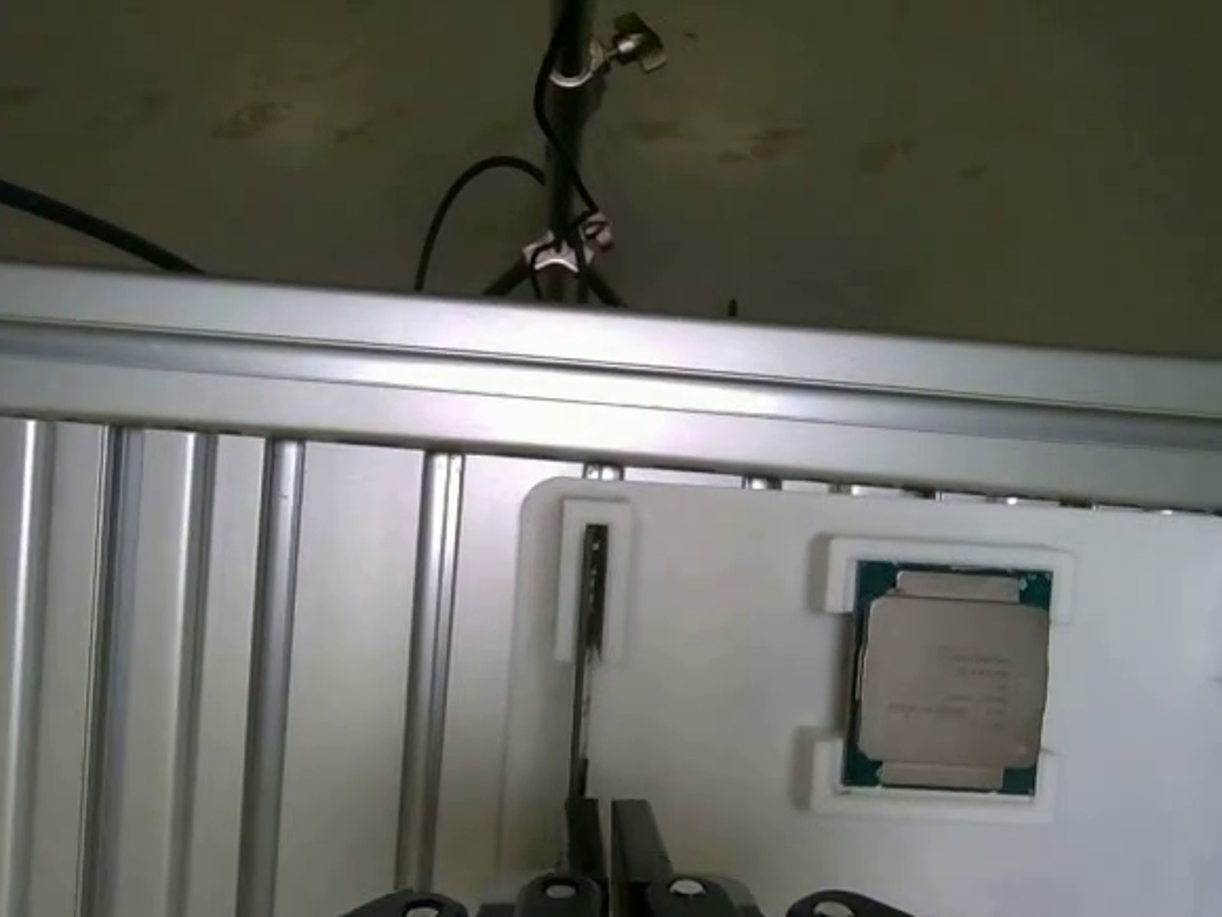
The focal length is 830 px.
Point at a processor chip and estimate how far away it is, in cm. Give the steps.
Pixel: (953, 641)
Endpoints: (941, 789), (955, 568)
Size in the image = √((955 - 941)² + (789 - 568)²) = 221 px
Real size ≈ 5.1 cm
Distance from the camera = focal length × real size / size in the image = 830 × 5.1 / 221 = 19.2 cm
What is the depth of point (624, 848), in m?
0.128
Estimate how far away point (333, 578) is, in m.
0.207
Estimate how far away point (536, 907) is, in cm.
10.3
